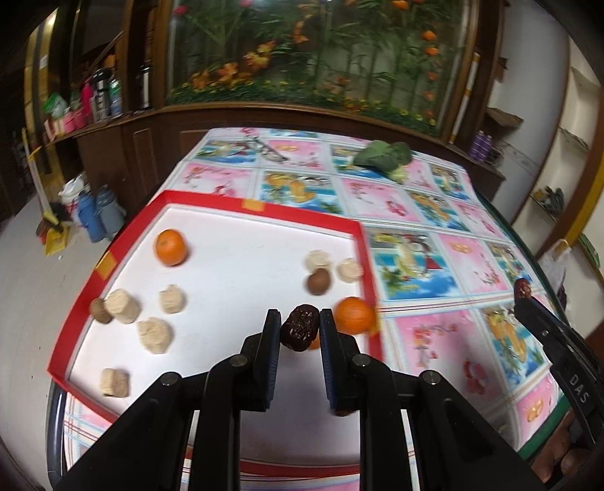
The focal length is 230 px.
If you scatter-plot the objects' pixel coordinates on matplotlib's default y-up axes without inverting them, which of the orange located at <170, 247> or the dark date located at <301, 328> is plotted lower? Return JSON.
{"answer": "the orange"}

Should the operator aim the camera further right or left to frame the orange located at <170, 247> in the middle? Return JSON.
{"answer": "left"}

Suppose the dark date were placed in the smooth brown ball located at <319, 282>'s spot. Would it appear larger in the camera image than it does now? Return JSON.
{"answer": "no"}

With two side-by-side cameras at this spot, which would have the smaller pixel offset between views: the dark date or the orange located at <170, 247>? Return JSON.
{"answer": "the orange"}

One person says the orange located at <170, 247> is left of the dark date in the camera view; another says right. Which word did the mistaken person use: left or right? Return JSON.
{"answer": "right"}

